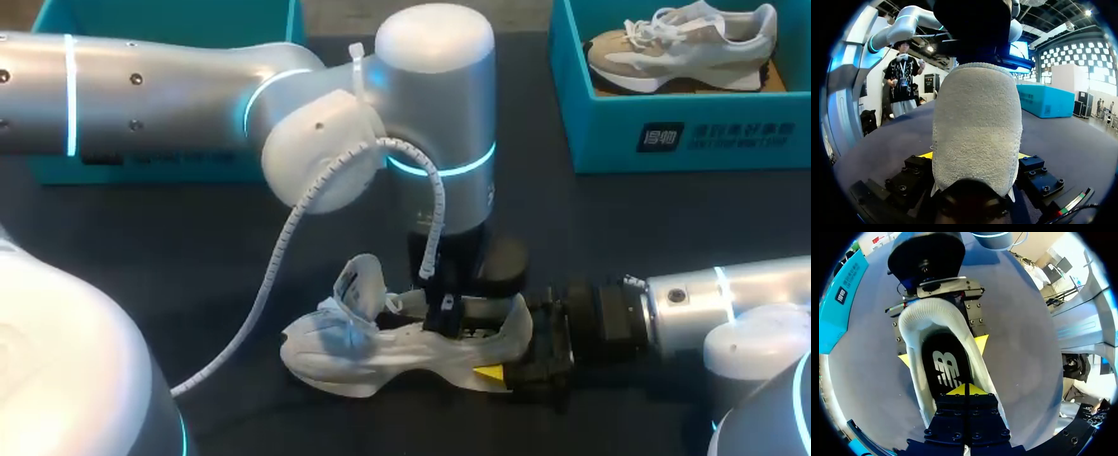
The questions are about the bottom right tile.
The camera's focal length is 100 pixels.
viewer distance to the spot at (964, 355) - 12.5 centimeters
the spot at (971, 357) camera distance - 8.2 centimeters
sensor-to-black insole at pixel (944, 370) distance - 12.3 centimeters
deeper of the spot at (1024, 339) and the spot at (892, 337) - The spot at (1024, 339)
distance camera to the spot at (995, 364) - 17.6 centimeters
the black insole at pixel (944, 370) → the spot at (971, 357) length - 5.7 centimeters
range to the spot at (1040, 374) - 19.4 centimeters
